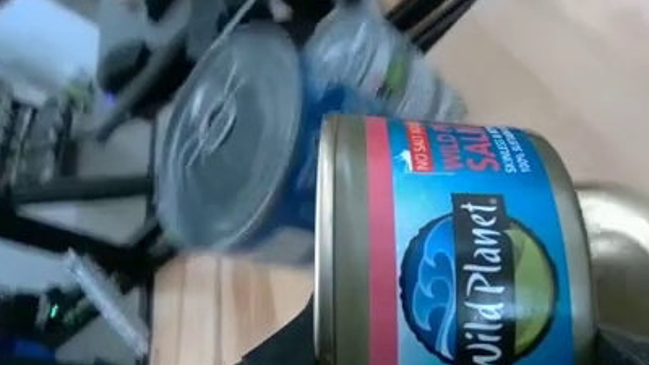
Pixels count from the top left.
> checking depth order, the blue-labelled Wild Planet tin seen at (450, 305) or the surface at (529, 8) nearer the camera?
The nearer one is the blue-labelled Wild Planet tin seen at (450, 305).
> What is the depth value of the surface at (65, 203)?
It's 61.3 cm away.
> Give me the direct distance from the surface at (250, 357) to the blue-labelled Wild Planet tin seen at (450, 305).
Looks like 3.0 cm.
